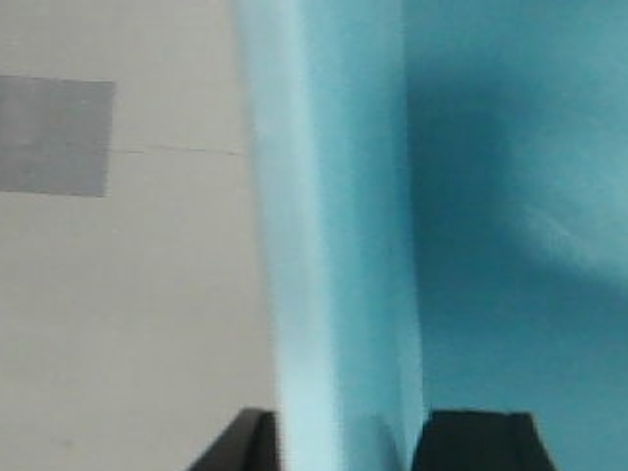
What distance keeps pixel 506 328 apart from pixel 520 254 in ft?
0.044

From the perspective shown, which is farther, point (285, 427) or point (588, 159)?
point (588, 159)

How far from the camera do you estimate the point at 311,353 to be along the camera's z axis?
7.3 centimetres

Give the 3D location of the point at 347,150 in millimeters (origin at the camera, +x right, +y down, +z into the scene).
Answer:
(3, -9, 96)

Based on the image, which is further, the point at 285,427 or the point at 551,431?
the point at 551,431

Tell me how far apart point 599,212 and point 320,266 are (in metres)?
0.098

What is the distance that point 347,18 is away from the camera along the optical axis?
0.101 meters

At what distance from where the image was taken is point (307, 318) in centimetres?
7.4

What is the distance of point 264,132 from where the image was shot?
0.243 ft

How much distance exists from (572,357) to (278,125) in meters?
0.108

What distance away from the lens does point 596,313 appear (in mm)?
164

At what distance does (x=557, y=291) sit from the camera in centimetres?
16.4

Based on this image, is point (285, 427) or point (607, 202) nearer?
point (285, 427)

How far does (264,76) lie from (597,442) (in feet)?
0.390

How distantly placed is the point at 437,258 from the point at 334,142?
0.083 meters

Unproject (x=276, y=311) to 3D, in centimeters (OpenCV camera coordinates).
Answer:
(-0.3, 0.6, 7.5)

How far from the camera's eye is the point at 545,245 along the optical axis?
164 millimetres

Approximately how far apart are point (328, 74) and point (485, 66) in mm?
80

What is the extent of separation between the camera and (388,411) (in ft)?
0.346

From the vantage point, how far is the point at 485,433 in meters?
0.102

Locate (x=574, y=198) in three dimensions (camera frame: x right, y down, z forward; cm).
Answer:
(4.4, -0.6, 16.1)
